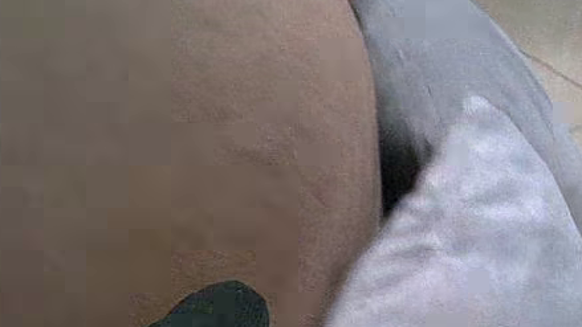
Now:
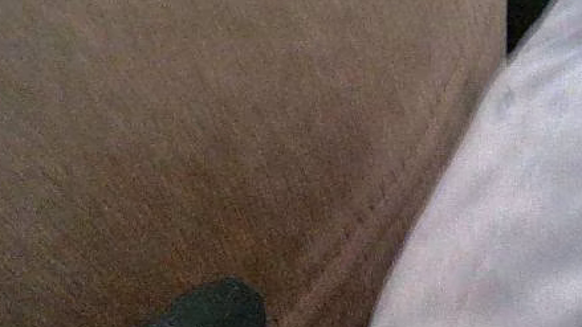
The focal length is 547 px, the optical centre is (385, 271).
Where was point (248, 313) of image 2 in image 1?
on the gripper
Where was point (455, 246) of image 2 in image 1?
out of view
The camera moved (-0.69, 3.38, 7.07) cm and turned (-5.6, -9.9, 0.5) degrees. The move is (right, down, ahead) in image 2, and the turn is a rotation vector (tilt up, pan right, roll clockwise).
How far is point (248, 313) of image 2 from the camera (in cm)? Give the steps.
In image 1: it moves with the camera, so can't triangulate
Estimated depth: about 9.2 cm
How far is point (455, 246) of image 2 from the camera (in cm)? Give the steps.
In image 1: out of view, so can't triangulate
Estimated depth: about 10.3 cm
